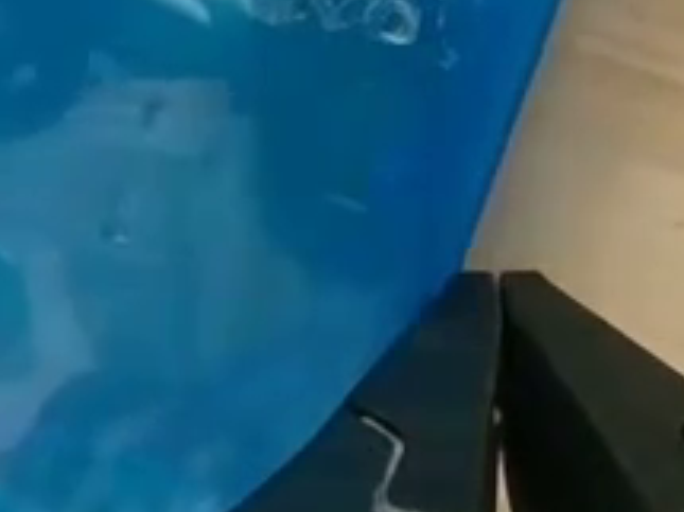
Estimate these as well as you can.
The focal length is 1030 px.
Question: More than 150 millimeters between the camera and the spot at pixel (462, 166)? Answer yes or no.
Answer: no

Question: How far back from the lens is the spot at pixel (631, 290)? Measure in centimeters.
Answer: Roughly 10.3 centimeters from the viewpoint.

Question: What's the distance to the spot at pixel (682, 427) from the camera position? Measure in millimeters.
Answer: Roughly 71 millimeters.

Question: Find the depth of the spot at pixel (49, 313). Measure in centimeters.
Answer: Looks like 12.9 centimeters.

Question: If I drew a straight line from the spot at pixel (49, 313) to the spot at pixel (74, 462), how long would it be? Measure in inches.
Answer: Around 0.8 inches.

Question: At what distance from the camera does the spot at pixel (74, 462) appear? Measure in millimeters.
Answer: Close to 137 millimeters.

